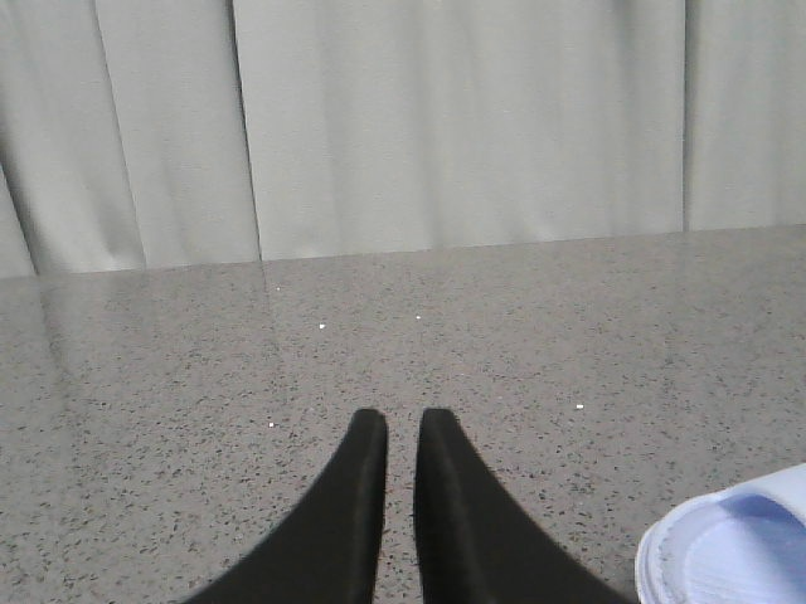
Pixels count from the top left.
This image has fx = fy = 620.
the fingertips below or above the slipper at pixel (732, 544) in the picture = above
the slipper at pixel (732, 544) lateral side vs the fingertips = right
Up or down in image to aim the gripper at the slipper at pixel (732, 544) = down
